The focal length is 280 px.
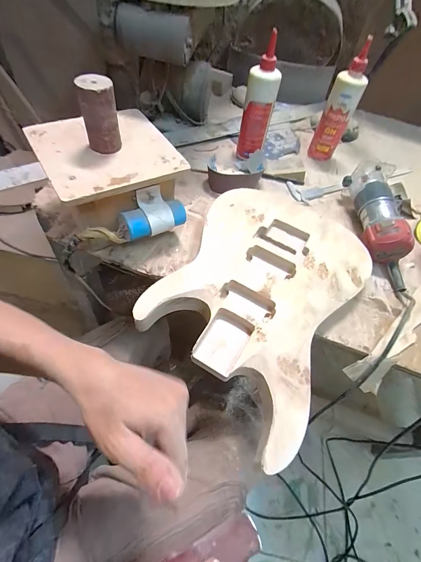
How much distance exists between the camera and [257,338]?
14.60 inches

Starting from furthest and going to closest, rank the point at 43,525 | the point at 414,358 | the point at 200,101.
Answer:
the point at 200,101, the point at 414,358, the point at 43,525

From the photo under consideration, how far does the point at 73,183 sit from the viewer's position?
15.07 inches

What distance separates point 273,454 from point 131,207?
395 millimetres

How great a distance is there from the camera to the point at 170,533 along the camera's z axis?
1.137 ft

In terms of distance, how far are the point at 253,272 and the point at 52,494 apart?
409mm

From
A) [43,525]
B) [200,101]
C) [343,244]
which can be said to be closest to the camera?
[43,525]

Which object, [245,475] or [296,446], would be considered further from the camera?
[245,475]

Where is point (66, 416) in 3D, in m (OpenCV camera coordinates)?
(-0.238, 0.224, 0.459)

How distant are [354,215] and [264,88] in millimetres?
331

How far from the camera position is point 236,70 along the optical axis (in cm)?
88.1

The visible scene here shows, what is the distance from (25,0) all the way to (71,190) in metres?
1.00

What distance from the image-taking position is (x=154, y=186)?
450 millimetres

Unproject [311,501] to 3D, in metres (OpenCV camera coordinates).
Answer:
(0.312, 0.682, 0.858)

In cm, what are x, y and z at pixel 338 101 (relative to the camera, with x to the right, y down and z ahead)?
(28.8, -40.2, 62.3)

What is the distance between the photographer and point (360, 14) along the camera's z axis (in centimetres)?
77.4

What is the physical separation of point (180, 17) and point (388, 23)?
48.9 cm

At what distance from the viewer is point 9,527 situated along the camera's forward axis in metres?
0.27

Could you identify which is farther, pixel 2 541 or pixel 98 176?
pixel 98 176

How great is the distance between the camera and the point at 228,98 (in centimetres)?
91.4

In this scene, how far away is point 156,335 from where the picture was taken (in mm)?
606

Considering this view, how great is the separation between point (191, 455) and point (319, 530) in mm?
760

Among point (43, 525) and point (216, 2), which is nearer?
point (43, 525)
